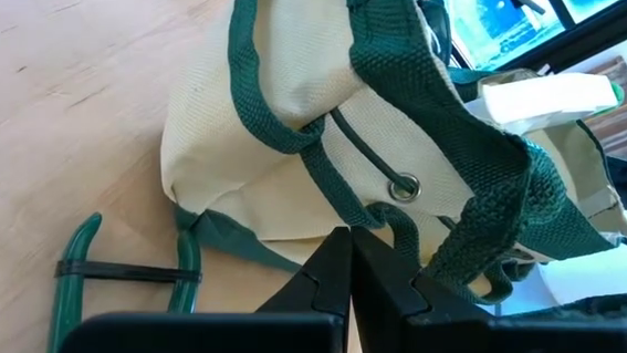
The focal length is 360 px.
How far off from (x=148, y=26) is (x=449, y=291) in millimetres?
218

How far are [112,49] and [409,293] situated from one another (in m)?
0.196

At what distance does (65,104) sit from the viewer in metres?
0.163

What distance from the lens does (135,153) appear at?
6.95 inches

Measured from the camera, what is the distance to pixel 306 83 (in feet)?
0.320

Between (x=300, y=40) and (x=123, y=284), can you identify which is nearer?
(x=300, y=40)

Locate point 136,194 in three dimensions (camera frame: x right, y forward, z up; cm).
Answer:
(-8.4, 17.0, -0.8)

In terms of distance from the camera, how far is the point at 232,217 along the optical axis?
0.154 metres

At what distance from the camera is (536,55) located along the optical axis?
0.454 metres

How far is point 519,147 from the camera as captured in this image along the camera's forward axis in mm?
82

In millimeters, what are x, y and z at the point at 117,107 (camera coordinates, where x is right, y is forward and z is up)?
(-98, 179, 34)

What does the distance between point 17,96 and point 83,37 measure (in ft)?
0.157

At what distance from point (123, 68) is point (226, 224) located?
0.104 meters

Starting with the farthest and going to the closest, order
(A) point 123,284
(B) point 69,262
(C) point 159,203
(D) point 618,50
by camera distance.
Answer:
(D) point 618,50, (C) point 159,203, (A) point 123,284, (B) point 69,262

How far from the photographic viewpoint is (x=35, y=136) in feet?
0.494

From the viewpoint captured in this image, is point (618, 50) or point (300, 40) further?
point (618, 50)

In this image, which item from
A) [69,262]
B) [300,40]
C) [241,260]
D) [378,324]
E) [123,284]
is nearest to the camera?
[378,324]

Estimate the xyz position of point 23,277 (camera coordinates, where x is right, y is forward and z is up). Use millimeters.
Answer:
(-108, 131, -37)

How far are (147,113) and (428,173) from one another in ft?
0.491

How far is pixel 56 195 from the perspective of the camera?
0.148 m

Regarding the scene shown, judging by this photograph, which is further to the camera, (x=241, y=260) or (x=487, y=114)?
(x=241, y=260)

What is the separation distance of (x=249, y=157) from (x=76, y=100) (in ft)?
0.351

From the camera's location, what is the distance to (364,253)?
84 millimetres
